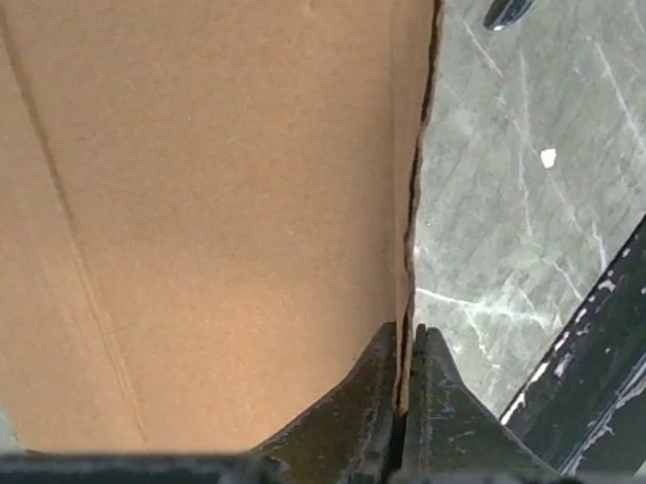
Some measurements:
Estimate depth: point (478, 107).
A) 121mm
B) 314mm
C) 195mm
=> B
Estimate depth: point (521, 16).
A) 158mm
B) 302mm
C) 577mm
=> B
Estimate depth: point (608, 427).
A) 681mm
B) 134mm
C) 397mm
D) 231mm
=> C
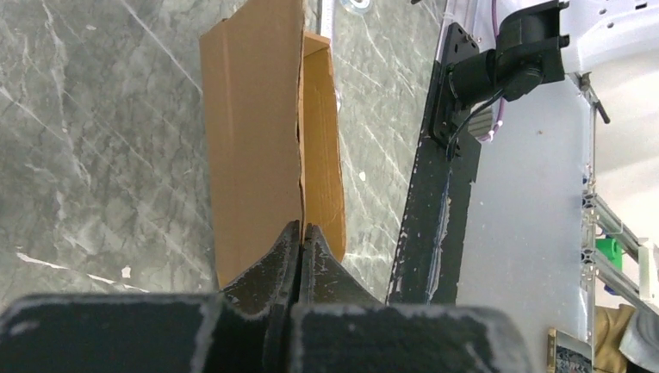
Estimate depth: point (296, 164).
A) 316mm
B) 165mm
=> B
Estimate depth: point (466, 7).
A) 595mm
B) 893mm
=> A
Estimate depth: point (615, 93).
A) 1579mm
B) 2342mm
C) 1065mm
D) 718mm
=> C
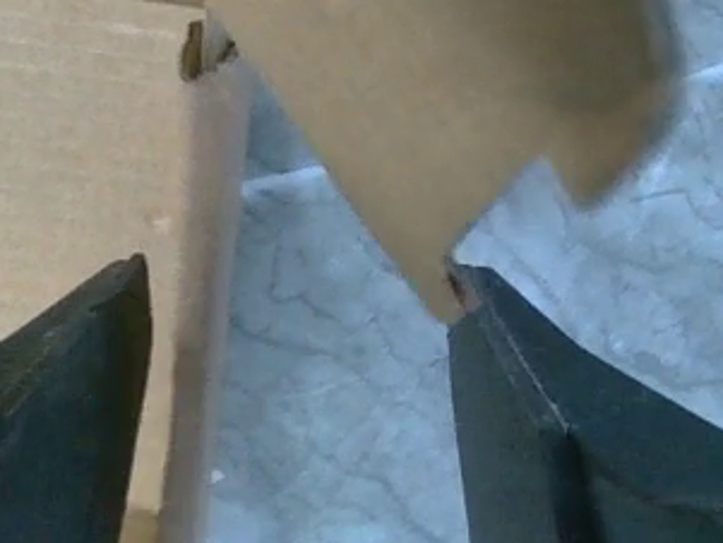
Estimate depth: point (246, 431).
A) 558mm
B) 106mm
C) 184mm
D) 320mm
=> C
Estimate depth: point (692, 147).
A) 171mm
B) 297mm
C) 515mm
=> A
Estimate depth: point (296, 150).
A) 169mm
B) 80mm
C) 361mm
D) 37mm
=> A
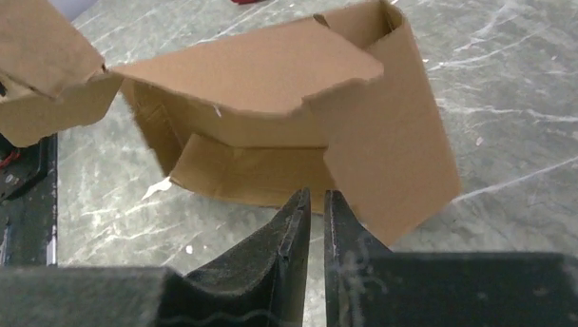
Estimate depth: point (281, 258).
A) 15mm
B) 85mm
C) 27mm
D) 48mm
=> B
Estimate depth: point (105, 51).
A) 605mm
B) 359mm
=> A
Estimate depth: point (394, 108).
A) 351mm
B) 82mm
C) 169mm
D) 39mm
=> C
